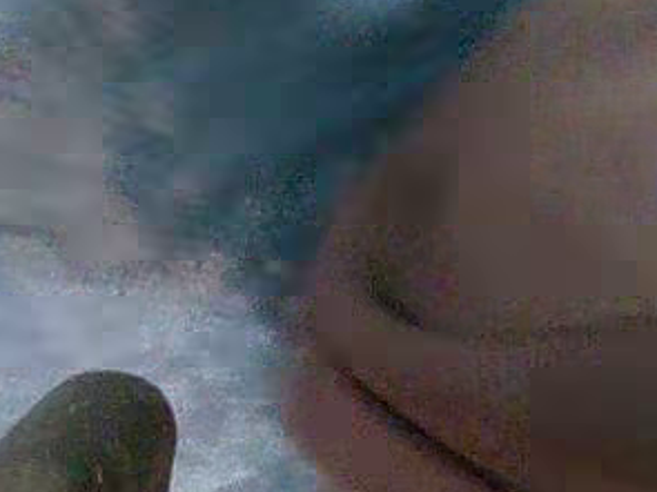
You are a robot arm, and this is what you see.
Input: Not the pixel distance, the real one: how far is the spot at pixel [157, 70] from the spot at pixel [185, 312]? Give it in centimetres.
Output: roughly 7.3 centimetres
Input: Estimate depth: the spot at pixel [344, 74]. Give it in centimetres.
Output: roughly 17.6 centimetres
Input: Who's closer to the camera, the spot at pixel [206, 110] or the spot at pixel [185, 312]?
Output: the spot at pixel [206, 110]
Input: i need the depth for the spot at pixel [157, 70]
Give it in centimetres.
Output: roughly 15.4 centimetres
